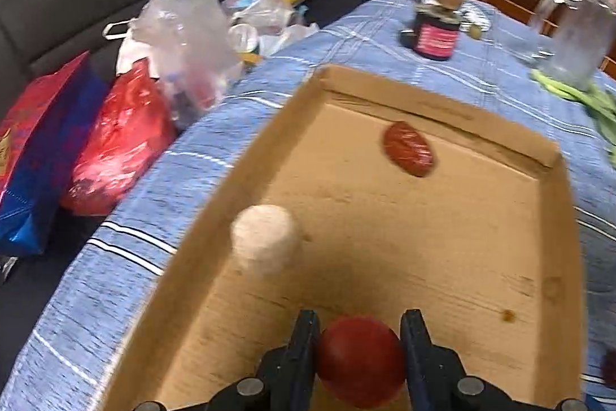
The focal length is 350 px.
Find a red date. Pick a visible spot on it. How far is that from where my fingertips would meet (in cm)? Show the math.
Where the fingertips would meet: at (360, 319), depth ≈ 13.1 cm
Red date: at (409, 148), depth ≈ 23.1 cm
Ahead = object depth − fingertip depth = 23.1 − 13.1 = 10.0 cm
Right of the fingertips ≈ 3.4 cm
Down from the fingertips ≈ -8.9 cm
Distance = √(ahead² + right² + down²) = √(10.0² + 3.4² + (-8.9)²) = 13.8 cm
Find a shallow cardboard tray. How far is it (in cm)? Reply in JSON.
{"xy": [569, 245], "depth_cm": 19.8}
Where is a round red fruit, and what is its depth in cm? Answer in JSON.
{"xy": [360, 367], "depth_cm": 9.5}
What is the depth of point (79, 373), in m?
0.12
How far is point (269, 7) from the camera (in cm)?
74.1
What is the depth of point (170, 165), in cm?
20.6
